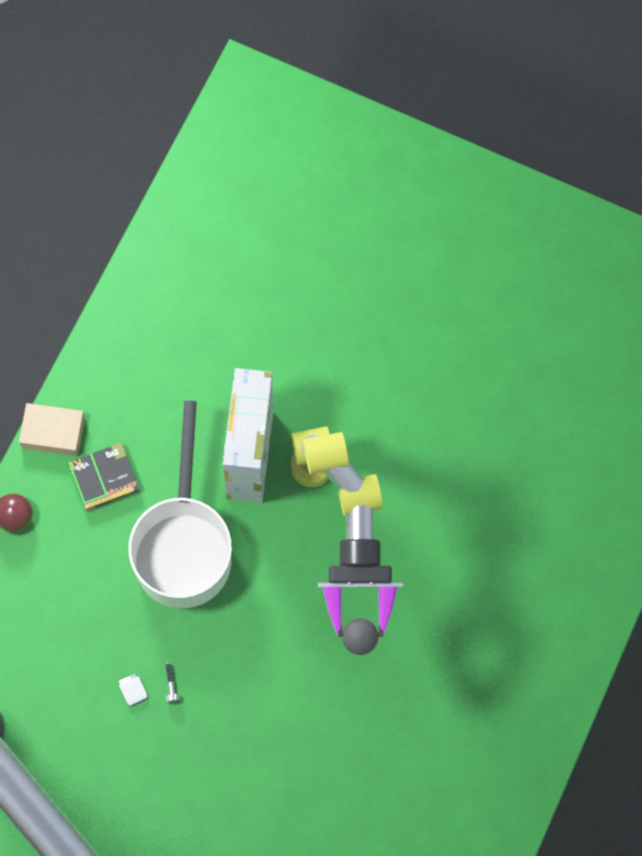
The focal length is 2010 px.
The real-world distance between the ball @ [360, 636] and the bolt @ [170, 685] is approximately 43 cm.
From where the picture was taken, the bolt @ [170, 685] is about 335 cm away.
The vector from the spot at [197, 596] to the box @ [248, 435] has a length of 29 cm.
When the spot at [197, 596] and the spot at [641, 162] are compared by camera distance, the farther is the spot at [641, 162].
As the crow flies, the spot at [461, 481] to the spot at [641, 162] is 129 cm.
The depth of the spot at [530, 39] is 456 cm.
